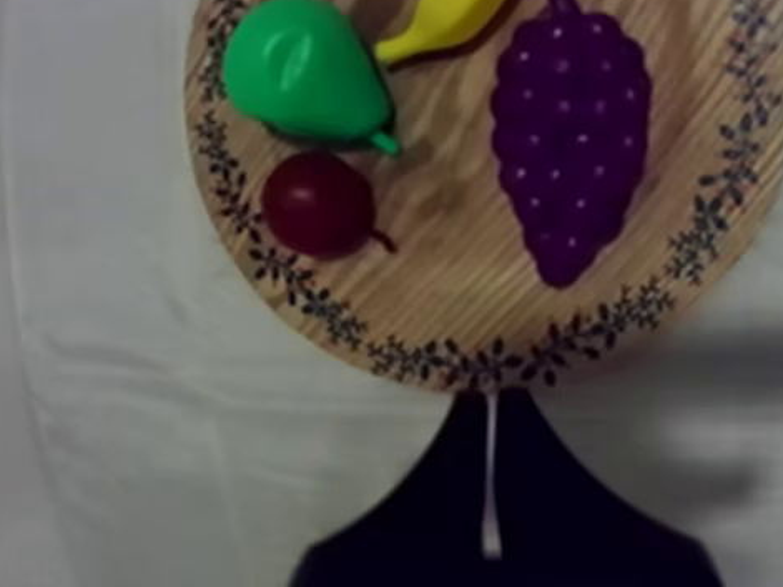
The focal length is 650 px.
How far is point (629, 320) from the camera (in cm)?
29.3
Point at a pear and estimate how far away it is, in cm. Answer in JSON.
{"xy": [308, 72], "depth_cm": 26.9}
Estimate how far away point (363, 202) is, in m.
0.316
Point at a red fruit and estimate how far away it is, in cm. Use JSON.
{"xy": [318, 203], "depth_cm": 29.4}
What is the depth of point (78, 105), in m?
0.384
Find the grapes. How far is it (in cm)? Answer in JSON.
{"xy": [569, 127], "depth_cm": 24.7}
